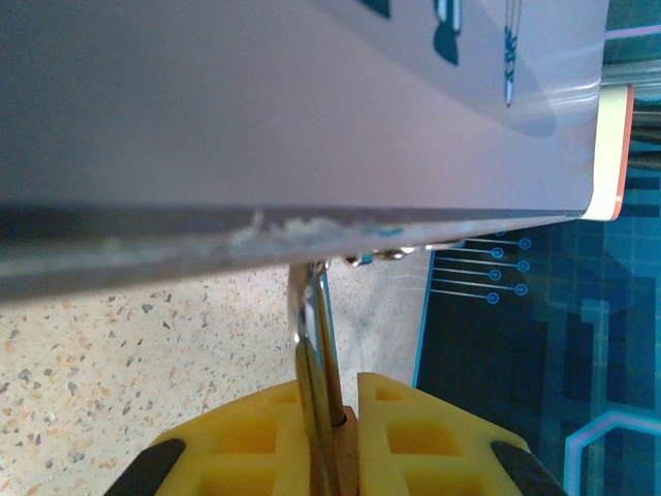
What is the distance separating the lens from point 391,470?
55mm

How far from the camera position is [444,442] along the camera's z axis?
0.209 feet

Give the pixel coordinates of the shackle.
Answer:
(313, 310)

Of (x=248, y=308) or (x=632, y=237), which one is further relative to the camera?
(x=632, y=237)

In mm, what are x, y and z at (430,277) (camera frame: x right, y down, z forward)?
(160, 48, 648)

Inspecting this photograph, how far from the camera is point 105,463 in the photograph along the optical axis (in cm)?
13.1

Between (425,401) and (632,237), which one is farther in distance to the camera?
(632,237)

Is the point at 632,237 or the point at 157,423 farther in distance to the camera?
the point at 632,237

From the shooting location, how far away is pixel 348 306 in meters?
0.316

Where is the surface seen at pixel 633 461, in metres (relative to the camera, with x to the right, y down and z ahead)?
(0.381, 0.268, 0.500)

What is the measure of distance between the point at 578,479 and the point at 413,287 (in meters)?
0.330

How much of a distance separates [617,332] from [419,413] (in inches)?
24.21

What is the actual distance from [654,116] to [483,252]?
294mm

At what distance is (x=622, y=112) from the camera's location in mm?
366

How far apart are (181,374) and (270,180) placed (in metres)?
0.138

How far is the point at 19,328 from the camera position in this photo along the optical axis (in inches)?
4.09

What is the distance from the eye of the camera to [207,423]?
0.218 ft

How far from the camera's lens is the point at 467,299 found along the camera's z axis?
635 millimetres
